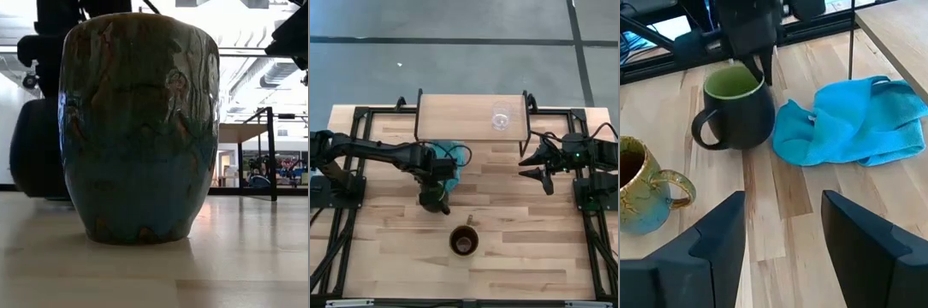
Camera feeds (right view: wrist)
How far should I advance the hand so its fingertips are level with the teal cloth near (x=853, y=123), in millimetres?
Approximately 311 mm
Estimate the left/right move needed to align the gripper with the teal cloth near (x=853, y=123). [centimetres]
Right by 12.7 cm
